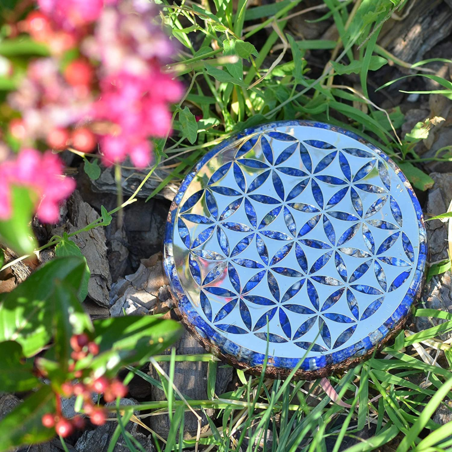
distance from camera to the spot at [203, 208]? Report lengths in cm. Around 32.9 cm.
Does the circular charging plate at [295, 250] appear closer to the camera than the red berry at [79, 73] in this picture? No.
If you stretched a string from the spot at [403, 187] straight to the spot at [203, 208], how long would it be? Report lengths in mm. Straight line: 97 mm.
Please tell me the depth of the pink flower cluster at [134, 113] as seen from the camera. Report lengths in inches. Close to 7.2 in.
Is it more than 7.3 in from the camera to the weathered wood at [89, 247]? Yes.
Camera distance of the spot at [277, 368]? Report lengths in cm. Looks like 30.0 cm.
